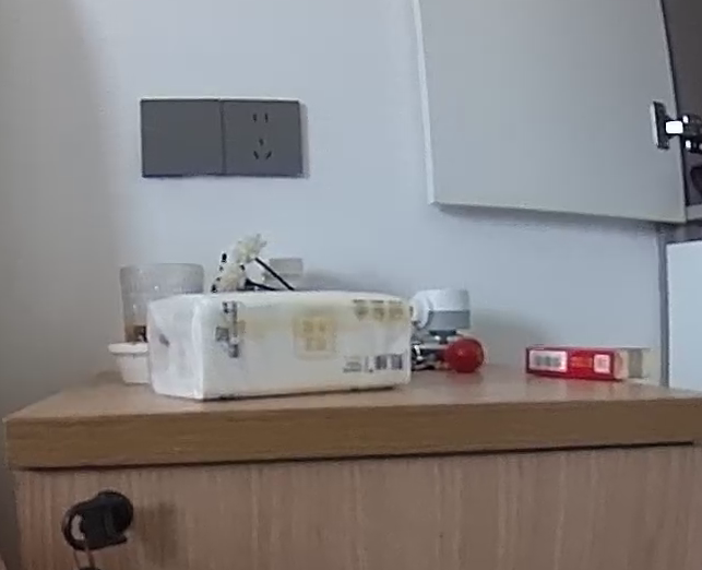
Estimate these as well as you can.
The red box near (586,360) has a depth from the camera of 57.6 cm.
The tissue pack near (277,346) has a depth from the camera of 44.2 cm.
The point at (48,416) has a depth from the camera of 36.6 cm.
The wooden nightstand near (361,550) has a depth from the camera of 40.0 cm.
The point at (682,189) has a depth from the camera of 99.5 cm.
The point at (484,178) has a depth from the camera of 92.2 cm.
